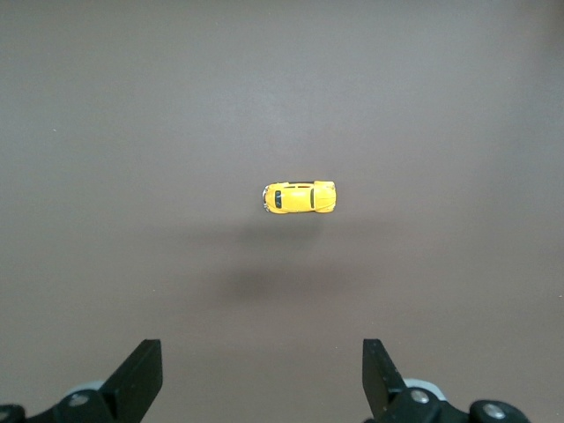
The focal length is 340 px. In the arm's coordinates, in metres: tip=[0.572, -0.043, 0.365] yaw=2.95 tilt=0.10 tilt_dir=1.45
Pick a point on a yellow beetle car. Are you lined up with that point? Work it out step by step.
Yellow beetle car: at (283, 197)
Where the gripper would land: (275, 213)
Offset right in the image: about 0.011 m
Offset up in the image: about 0.023 m
Image right, in the arm's axes = (cos(yaw), sin(yaw)) = (cos(2.95), sin(2.95)) = (-0.982, 0.190)
Image up, in the arm's axes = (-sin(yaw), cos(yaw)) = (-0.190, -0.982)
Move = offset right * image right + offset up * image up = 0.011 * (-0.982, 0.190) + 0.023 * (-0.190, -0.982) = (-0.015, -0.020) m
New position = tip + move = (0.572, -0.043) + (-0.015, -0.020) = (0.557, -0.063) m
Length of the move = sqrt((-0.015)^2 + (-0.020)^2) = 0.025 m
Lined up (within 0.02 m)? 0.025 >= 0.02, so no
